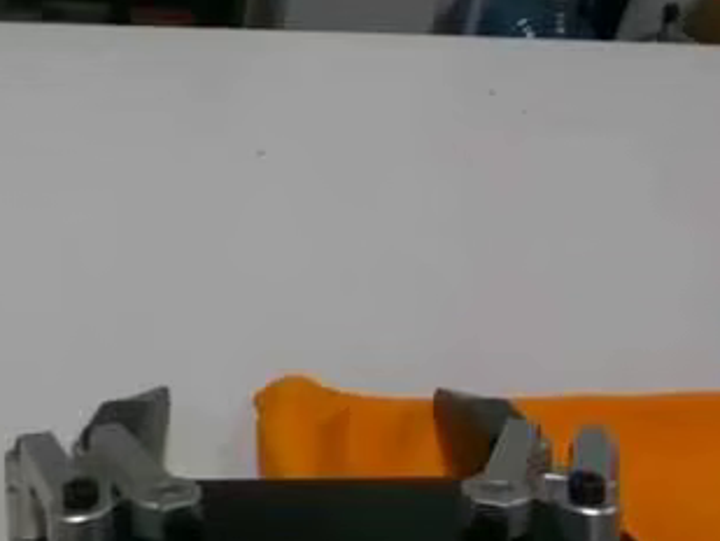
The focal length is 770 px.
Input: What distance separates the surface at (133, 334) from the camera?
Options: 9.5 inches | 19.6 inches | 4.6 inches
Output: 9.5 inches
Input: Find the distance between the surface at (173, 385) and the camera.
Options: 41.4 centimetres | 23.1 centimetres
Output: 23.1 centimetres
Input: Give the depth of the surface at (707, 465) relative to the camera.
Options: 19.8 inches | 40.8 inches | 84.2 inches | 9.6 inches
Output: 9.6 inches
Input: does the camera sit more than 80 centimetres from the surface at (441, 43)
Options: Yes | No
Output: No
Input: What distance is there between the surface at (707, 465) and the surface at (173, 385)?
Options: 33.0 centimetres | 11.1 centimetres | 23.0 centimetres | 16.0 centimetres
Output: 16.0 centimetres
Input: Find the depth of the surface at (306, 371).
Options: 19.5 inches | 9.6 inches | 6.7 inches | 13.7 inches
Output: 9.6 inches
